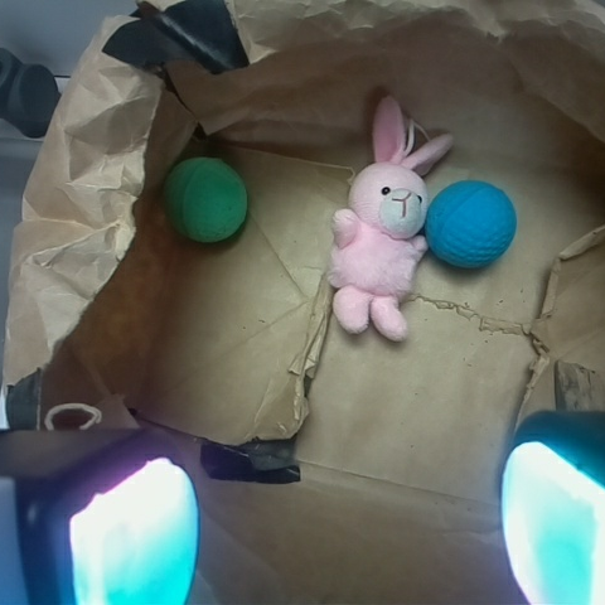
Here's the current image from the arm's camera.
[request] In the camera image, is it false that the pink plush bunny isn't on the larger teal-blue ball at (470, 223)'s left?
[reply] yes
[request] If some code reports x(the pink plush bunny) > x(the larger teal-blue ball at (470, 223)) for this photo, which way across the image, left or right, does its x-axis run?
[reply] left
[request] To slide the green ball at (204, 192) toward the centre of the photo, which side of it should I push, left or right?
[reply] left
